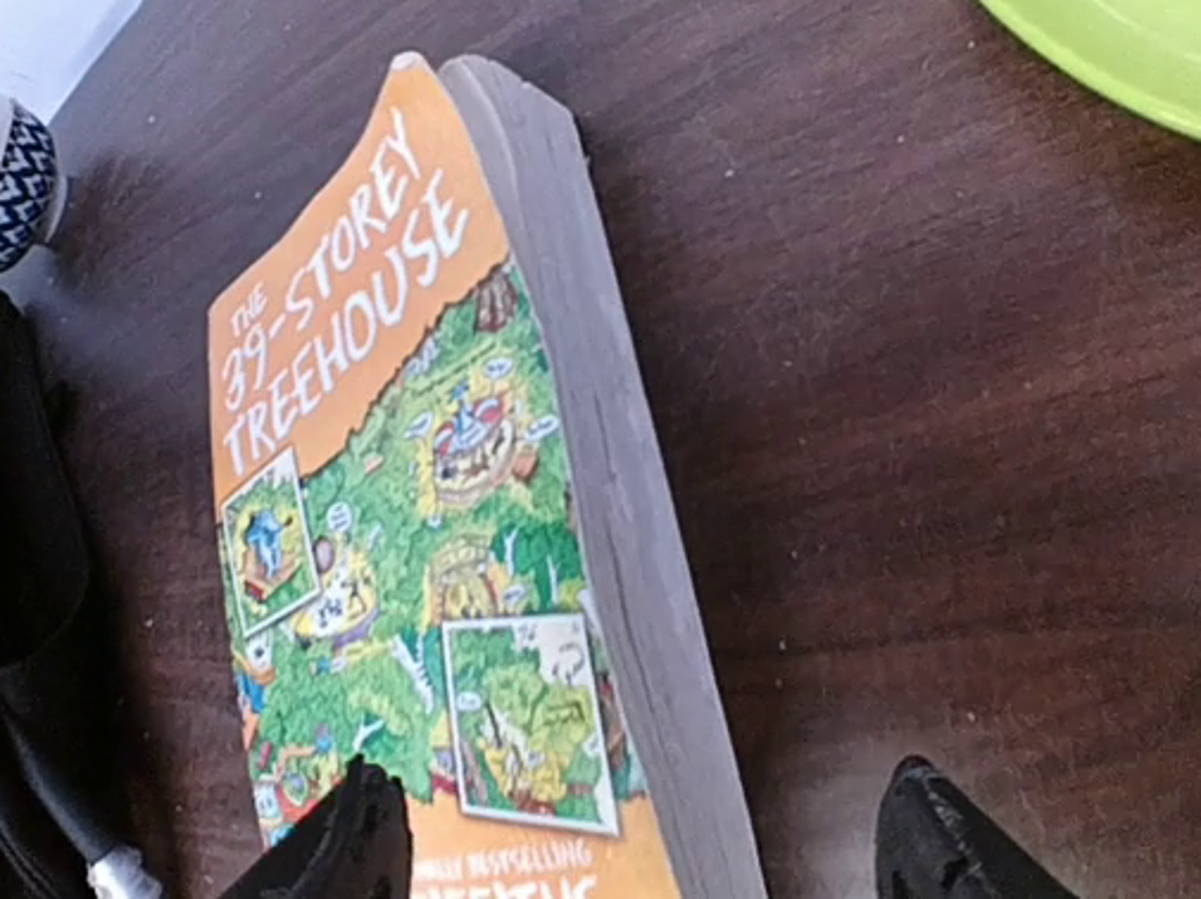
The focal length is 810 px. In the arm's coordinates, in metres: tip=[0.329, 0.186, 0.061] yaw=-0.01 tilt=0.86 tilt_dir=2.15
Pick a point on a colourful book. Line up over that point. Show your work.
Colourful book: pixel (462, 607)
Going straight down, the gripper lands at: (789, 740)
Gap right in the image ≈ -0.052 m
Gap up in the image ≈ 0.025 m
Image right, in the arm's axes = (cos(yaw), sin(yaw)) = (cos(-0.01), sin(-0.01)) = (1.000, -0.010)
Image up, in the arm's axes = (-sin(yaw), cos(yaw)) = (0.010, 1.000)
Move = gap right × image right + gap up × image up = -0.052 × (1.000, -0.010) + 0.025 × (0.010, 1.000) = (-0.052, 0.026) m
Goal = tip + move = (0.329, 0.186) + (-0.052, 0.026) = (0.277, 0.212) m
Length of the move = √((-0.052)² + 0.026²) = 0.058 m
Lined up already (within 0.02 m)? 0.058 ≥ 0.02, so no
